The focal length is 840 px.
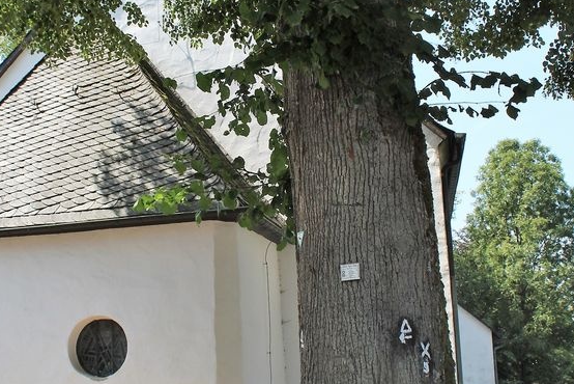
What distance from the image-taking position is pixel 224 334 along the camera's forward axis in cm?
1052

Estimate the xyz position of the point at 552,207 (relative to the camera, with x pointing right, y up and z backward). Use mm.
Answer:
(15737, -875, -51332)

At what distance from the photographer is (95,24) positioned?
1147 centimetres

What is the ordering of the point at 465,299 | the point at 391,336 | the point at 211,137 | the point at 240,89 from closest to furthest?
the point at 391,336 < the point at 240,89 < the point at 211,137 < the point at 465,299

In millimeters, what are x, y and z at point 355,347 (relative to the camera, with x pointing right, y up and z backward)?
(397, -899, -4957)

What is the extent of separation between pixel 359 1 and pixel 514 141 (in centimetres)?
5041

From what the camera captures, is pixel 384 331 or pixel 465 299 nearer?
pixel 384 331

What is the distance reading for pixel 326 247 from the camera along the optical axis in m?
5.12

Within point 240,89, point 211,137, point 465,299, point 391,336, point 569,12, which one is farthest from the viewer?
point 465,299

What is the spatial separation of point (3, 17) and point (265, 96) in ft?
20.1

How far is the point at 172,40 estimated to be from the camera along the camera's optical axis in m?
13.6

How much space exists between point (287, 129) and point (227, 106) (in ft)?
2.53

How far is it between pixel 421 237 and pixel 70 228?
6.78m

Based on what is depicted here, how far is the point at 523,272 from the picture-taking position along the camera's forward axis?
47004mm

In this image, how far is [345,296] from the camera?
16.5 ft

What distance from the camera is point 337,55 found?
16.3 ft

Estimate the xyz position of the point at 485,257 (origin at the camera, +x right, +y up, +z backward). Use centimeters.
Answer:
(1136, -377, -4946)

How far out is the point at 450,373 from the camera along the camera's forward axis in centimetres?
507

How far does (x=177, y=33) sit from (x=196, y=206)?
13.0ft

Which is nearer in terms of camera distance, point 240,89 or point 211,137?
point 240,89

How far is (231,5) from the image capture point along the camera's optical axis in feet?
34.8

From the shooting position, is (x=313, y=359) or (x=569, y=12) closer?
(x=313, y=359)

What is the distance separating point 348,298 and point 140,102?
8.55 meters
